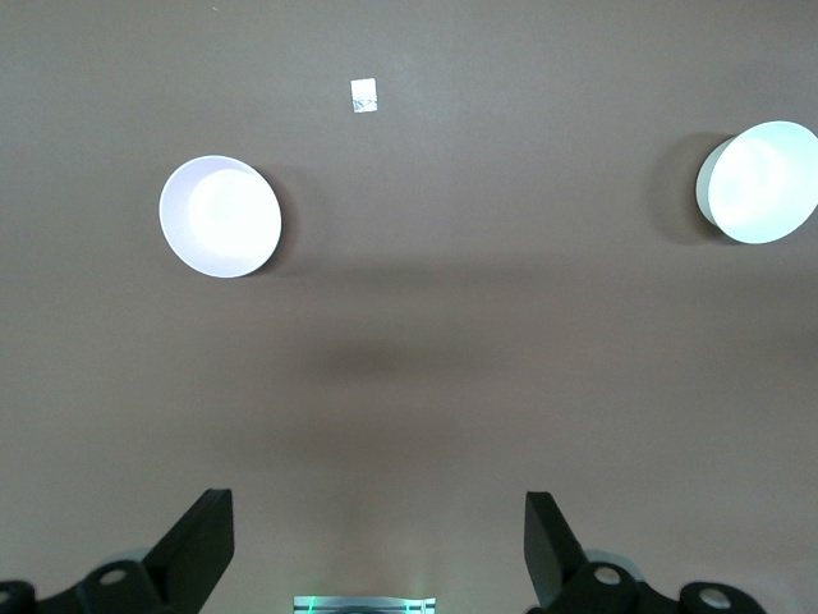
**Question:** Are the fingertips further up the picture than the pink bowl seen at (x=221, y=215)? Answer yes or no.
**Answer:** No.

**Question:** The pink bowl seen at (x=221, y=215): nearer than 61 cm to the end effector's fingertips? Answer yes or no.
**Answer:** Yes.

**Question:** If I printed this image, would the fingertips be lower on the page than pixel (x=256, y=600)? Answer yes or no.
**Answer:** No.

